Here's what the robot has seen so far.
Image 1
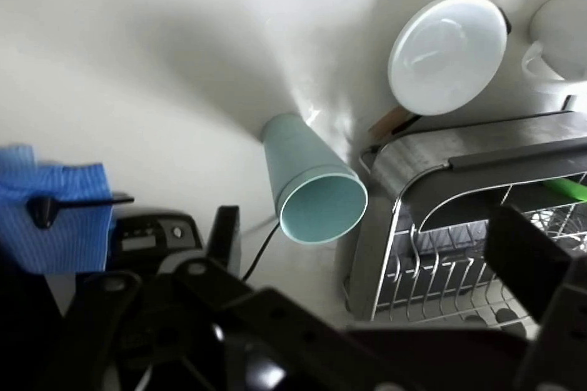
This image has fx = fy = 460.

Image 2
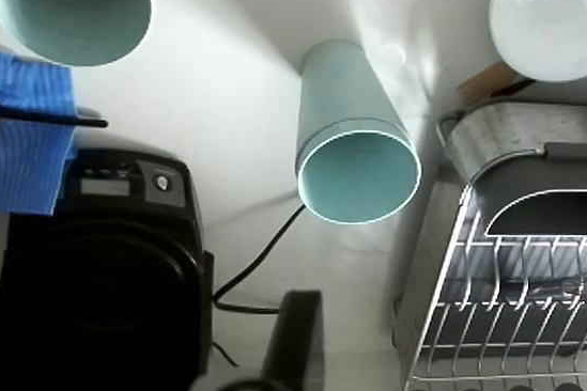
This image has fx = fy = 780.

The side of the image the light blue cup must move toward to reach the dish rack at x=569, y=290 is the right.
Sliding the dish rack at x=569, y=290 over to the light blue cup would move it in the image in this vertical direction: up.
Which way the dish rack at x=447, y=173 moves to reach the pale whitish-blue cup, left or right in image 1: left.
